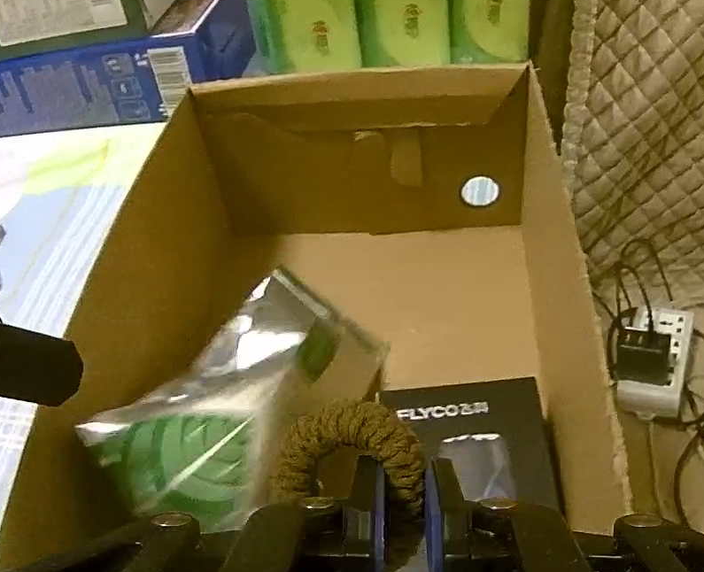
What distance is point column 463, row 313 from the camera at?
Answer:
418 mm
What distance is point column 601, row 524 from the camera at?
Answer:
212 mm
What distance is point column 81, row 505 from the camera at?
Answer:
259 mm
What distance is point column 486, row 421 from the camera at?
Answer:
309 mm
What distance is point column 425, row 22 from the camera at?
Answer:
566 mm
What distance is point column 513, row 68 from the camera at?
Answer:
370 mm
